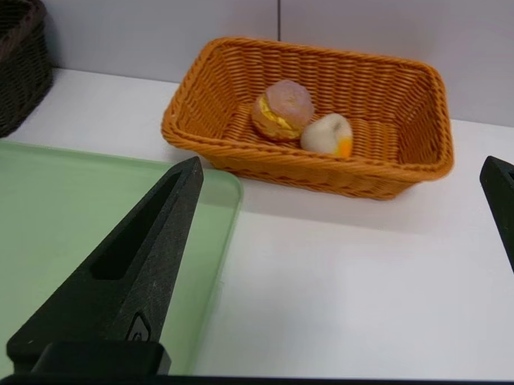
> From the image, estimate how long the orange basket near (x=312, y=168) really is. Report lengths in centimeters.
29.5
